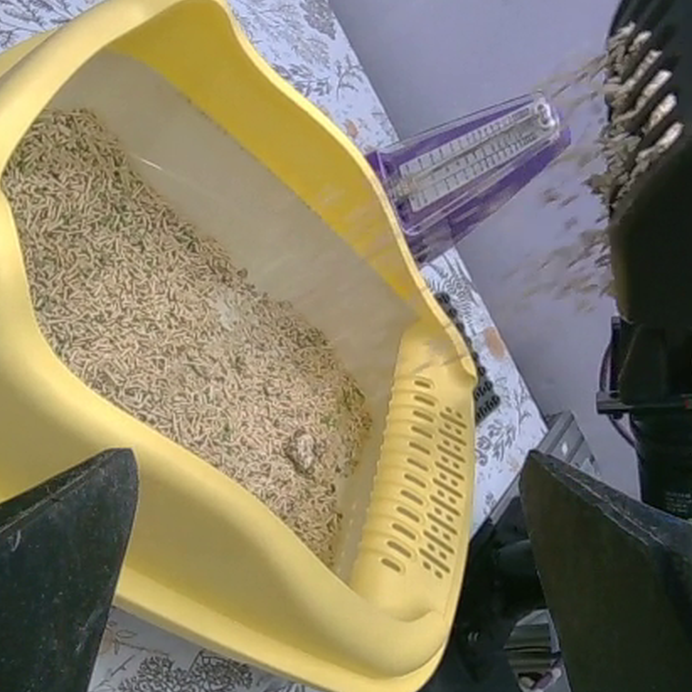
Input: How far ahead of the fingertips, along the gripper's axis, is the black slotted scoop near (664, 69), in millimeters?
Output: 96 mm
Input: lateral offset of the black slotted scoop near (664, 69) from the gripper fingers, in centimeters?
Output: Right: 8.9 cm
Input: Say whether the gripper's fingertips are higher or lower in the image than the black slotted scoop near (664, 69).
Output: Lower
